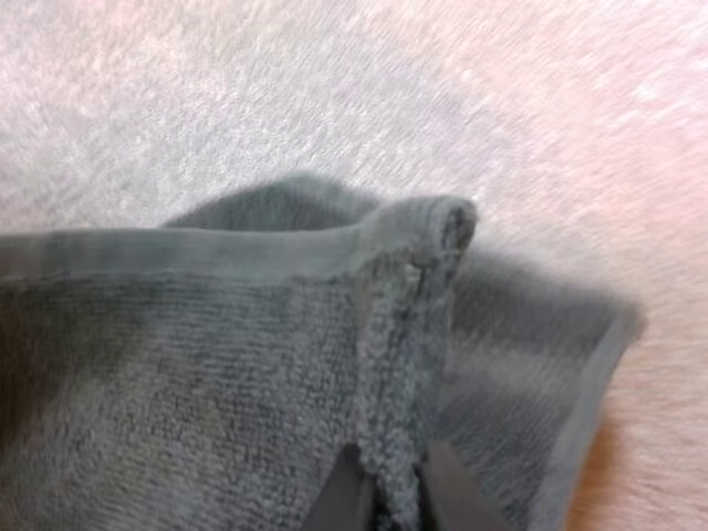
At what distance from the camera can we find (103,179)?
308 mm

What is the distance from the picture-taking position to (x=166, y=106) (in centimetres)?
31.3

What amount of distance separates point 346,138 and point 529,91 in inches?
3.15

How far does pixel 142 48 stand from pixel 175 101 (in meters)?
0.033

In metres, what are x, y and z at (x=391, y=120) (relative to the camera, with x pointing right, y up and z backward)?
(0.013, 0.068, -0.297)

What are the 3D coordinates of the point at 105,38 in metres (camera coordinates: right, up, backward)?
(-0.122, 0.113, -0.323)

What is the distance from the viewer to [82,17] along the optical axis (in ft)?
1.071

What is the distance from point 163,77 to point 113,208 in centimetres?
6.6

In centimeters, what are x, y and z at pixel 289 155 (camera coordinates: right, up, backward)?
(-3.3, 5.4, -30.3)

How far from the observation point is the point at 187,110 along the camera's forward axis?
0.312m

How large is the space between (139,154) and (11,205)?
0.062 meters

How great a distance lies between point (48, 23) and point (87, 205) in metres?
0.096

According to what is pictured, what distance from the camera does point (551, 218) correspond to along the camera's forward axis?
0.818ft

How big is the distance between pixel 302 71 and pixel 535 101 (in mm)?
109

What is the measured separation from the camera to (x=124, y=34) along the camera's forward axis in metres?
0.323

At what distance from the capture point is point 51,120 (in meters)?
0.317

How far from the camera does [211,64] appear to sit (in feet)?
1.036

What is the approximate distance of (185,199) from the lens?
0.993ft
